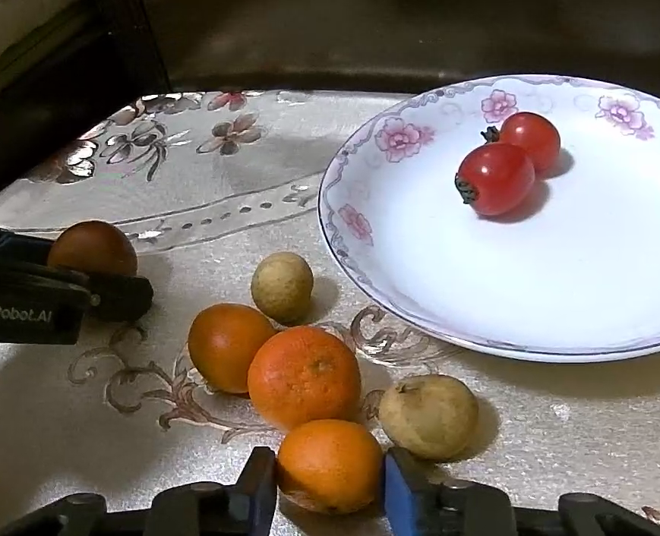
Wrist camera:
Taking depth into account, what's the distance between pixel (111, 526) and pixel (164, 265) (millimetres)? 194 millimetres
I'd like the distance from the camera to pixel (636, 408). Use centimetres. 16.0 centimetres
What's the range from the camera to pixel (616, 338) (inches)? 6.6 inches
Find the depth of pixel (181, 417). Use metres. 0.196 metres
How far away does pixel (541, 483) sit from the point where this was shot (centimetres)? 15.0 centimetres
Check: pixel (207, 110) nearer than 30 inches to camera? yes
